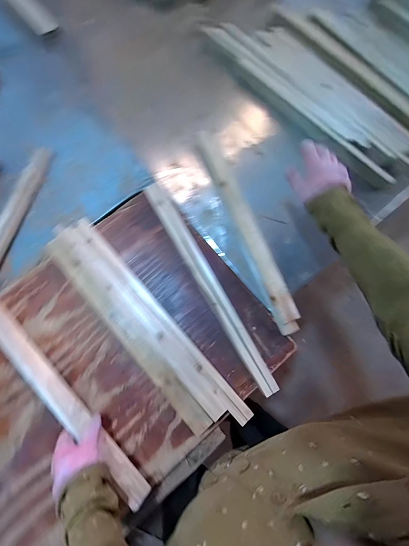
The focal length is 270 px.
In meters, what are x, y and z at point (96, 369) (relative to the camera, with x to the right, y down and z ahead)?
(-0.220, 0.195, 0.544)

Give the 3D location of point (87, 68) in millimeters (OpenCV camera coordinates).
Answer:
(-307, -537, 707)

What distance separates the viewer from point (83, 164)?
758 millimetres

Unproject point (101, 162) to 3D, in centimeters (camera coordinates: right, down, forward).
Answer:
(-29.3, -31.5, 76.5)

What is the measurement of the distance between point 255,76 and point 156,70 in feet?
0.92

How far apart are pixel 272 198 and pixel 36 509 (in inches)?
29.99

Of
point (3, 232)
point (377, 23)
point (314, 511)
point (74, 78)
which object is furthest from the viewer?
point (377, 23)

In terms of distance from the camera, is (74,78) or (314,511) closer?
(314,511)

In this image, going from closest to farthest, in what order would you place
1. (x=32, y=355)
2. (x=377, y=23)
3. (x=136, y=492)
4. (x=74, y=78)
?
(x=136, y=492) → (x=32, y=355) → (x=74, y=78) → (x=377, y=23)

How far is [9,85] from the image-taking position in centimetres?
70.0

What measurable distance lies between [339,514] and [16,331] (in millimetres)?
596

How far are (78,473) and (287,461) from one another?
0.33m

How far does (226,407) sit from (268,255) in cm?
31.9

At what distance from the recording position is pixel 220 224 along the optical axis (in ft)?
2.07

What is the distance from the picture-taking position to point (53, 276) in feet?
1.96

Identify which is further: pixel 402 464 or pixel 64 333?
pixel 64 333

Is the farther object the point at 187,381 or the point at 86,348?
the point at 86,348

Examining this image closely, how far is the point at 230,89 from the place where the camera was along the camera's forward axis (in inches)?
29.96

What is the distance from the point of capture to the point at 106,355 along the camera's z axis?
1.807 feet

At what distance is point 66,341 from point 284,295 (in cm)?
46.8

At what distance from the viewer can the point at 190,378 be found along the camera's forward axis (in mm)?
507

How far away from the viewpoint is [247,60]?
763 millimetres

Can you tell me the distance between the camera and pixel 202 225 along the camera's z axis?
64.6 centimetres
